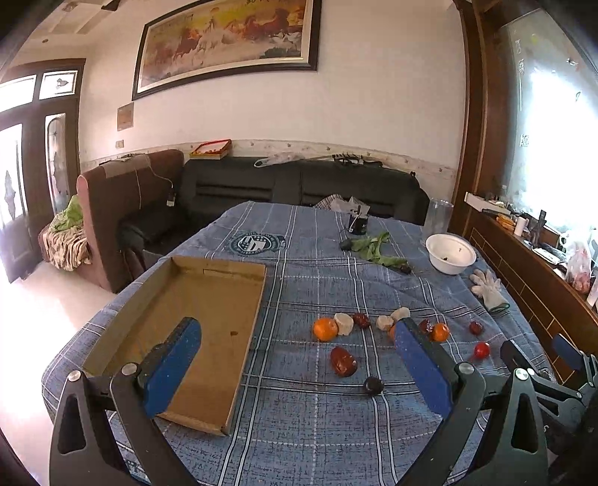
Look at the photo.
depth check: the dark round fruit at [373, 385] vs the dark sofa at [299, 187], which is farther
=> The more distant is the dark sofa.
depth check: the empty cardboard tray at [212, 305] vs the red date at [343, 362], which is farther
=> The more distant is the empty cardboard tray.
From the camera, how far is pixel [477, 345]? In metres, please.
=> Estimated at 0.274 m.
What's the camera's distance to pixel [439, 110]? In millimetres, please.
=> The camera is 1236 mm from pixel [439, 110].
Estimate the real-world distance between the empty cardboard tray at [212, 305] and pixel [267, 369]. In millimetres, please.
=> roughly 151 mm
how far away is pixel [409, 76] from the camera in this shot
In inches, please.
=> 46.2 in.
